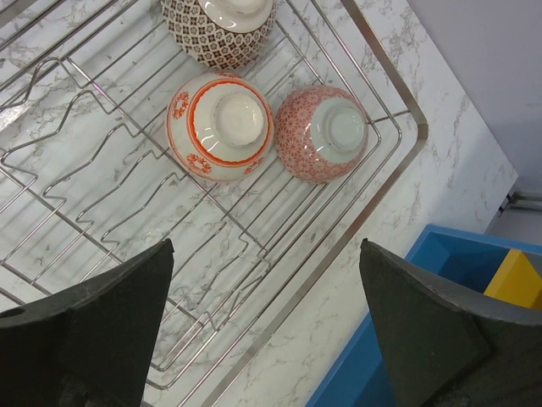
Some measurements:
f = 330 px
Prompt: Which one's nearer, pixel column 420, row 278 or pixel column 232, row 300?
Response: pixel column 420, row 278

Prompt: Estimate the distance from the camera to pixel column 153, row 393. In centimetres, please.
Response: 37.9

Prompt: Measure the straight-line distance from pixel column 420, row 278 to pixel column 232, row 300. In centimetres, please.
Response: 33.4

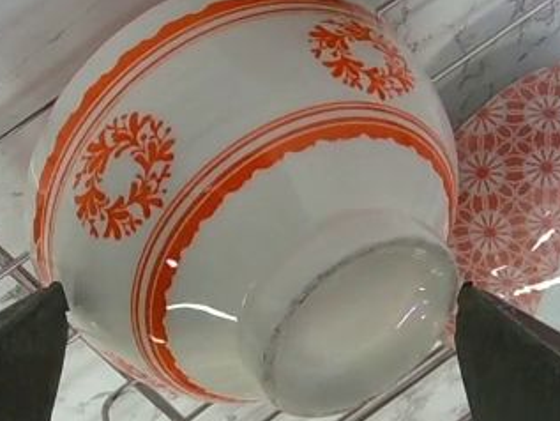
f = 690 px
Prompt: Which one's nearer, pixel column 474, row 179 or pixel column 6, row 351?
Response: pixel column 6, row 351

Prompt: Estimate the distance from the camera to pixel column 64, row 241. In centimetres, please.
Response: 14.6

Prompt: Measure the straight-line distance from pixel column 241, row 241 to pixel column 460, row 38. In centimetres, please.
Response: 13.5

